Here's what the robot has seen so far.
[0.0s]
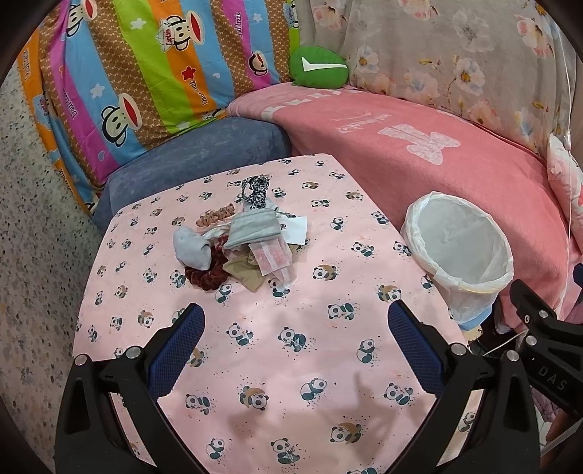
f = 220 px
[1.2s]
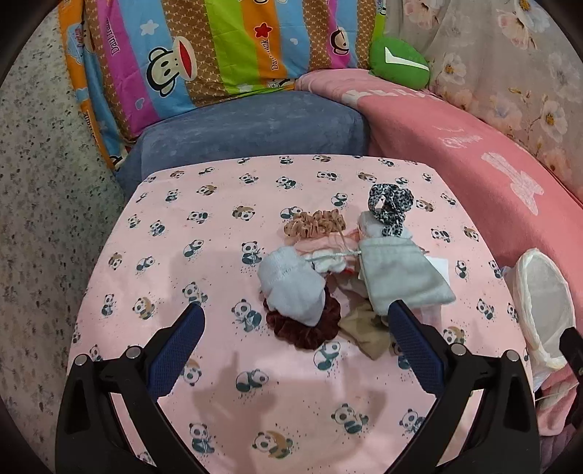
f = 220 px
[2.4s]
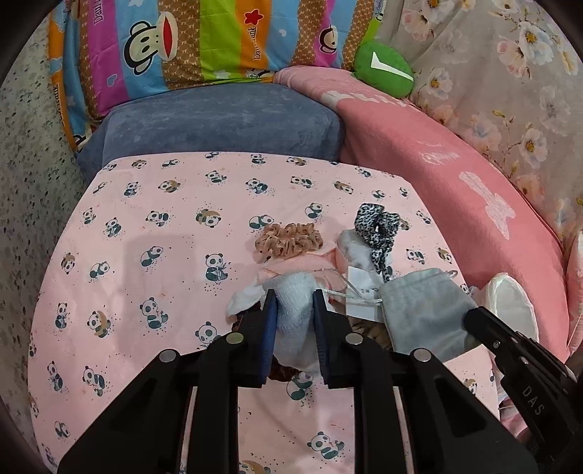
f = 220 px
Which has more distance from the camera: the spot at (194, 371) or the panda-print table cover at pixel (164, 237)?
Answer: That would be the panda-print table cover at pixel (164, 237).
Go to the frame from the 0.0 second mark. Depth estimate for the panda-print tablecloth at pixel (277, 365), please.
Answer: Depth: 24.0 centimeters.
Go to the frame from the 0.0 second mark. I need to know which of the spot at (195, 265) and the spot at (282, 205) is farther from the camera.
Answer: That would be the spot at (282, 205).
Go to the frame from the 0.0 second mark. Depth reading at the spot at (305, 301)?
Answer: That's 29.7 centimeters.
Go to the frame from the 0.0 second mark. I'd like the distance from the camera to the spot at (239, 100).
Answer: Maybe 94.6 centimeters.
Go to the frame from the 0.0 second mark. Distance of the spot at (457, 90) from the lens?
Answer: It's about 64.7 centimeters away.
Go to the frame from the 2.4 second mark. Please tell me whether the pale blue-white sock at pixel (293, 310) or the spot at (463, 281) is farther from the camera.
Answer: The farther one is the spot at (463, 281).
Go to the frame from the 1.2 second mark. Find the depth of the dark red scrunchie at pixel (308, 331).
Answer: Somewhere near 19.4 centimeters.
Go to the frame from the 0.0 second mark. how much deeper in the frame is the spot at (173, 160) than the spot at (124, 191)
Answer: Something like 10.6 centimeters.
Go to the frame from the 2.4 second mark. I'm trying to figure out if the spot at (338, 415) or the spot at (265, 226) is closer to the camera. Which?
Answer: The spot at (338, 415), by the look of it.
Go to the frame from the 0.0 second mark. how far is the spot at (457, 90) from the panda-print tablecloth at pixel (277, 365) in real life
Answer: Approximately 118.6 centimeters.
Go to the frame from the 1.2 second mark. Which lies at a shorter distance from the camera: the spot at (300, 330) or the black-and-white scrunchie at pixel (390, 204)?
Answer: The spot at (300, 330) is closer.
